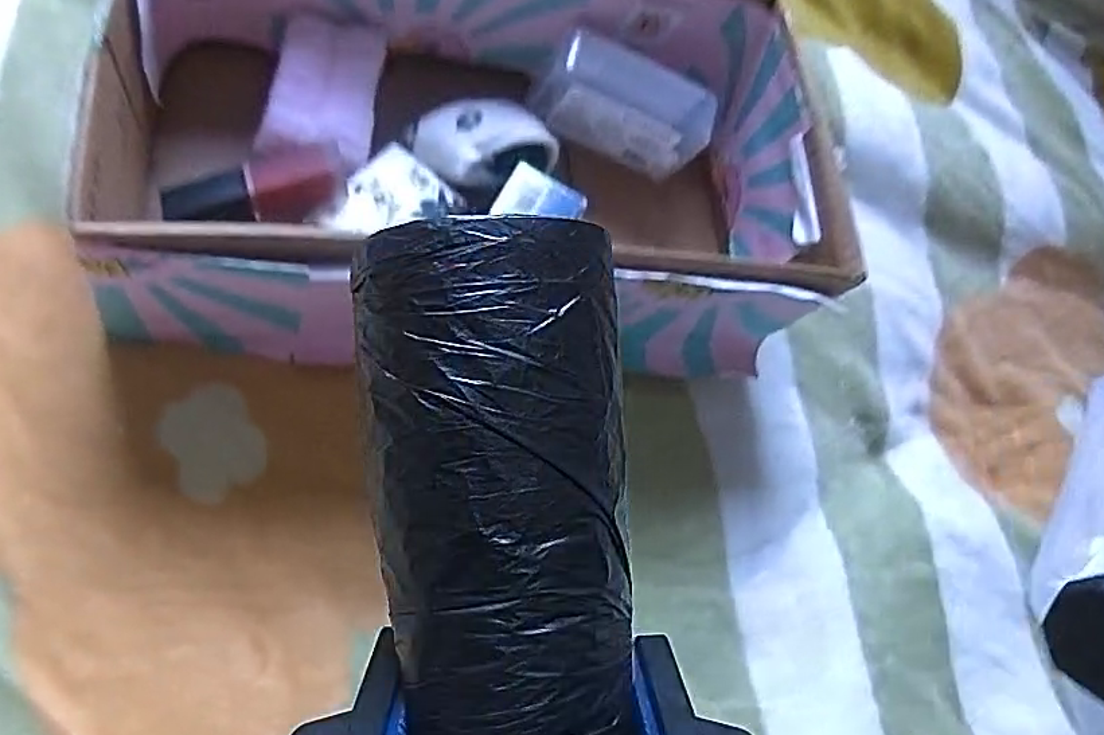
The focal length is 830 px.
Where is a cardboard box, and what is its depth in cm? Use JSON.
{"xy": [744, 266], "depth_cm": 31.4}
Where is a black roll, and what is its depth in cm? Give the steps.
Location: (491, 344)
Opposite edges: (404, 694), (629, 676)
Size in the image = √((629 - 404)² + (694 - 676)²) = 226 px
Real size ≈ 2.9 cm
Distance from the camera = focal length · real size / size in the image = 830 · 2.9 / 226 = 10.7 cm
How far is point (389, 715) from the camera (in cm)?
10.0
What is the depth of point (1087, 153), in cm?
53.3
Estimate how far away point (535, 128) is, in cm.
37.6
